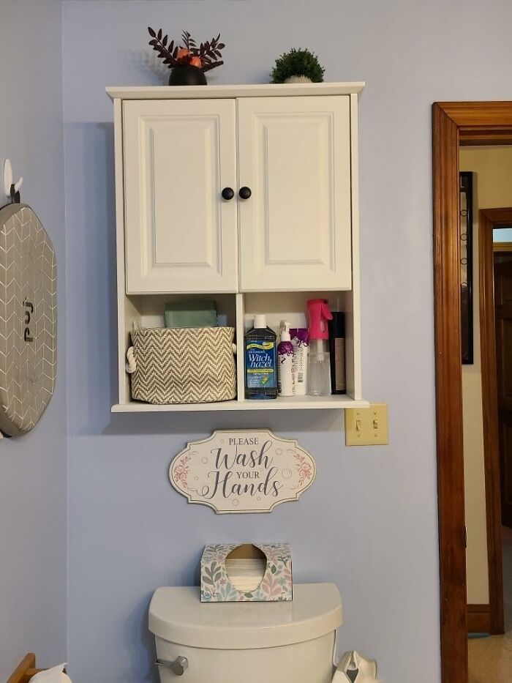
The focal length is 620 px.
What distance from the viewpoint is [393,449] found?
5.08 ft

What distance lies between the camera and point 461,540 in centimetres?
154

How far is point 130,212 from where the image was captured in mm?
1346

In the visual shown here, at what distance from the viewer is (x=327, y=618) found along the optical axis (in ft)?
4.47

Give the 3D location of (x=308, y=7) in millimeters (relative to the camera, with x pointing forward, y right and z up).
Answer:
(1543, 131, 832)

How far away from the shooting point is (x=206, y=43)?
1456 millimetres

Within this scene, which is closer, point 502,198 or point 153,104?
point 153,104

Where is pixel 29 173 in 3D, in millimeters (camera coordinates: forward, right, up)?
(1313, -481, 357)

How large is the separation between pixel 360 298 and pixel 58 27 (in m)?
0.99

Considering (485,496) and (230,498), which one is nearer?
(230,498)

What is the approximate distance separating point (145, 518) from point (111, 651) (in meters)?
0.34

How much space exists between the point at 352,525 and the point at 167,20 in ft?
4.41

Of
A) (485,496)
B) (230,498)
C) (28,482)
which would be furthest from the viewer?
(485,496)

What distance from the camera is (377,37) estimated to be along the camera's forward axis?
154 centimetres

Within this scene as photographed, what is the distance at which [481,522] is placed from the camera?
2.68 meters

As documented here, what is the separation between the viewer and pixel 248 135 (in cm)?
134

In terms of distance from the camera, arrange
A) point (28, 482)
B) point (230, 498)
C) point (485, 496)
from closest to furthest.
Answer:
point (28, 482), point (230, 498), point (485, 496)

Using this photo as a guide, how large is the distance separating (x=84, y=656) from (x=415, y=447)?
3.19ft

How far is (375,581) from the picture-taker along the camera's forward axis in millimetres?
1540

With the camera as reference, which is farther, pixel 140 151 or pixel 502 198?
pixel 502 198

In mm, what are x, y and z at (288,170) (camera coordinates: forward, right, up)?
(1340, 71, 371)

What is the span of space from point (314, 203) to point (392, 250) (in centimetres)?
31

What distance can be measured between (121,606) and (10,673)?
1.24 feet
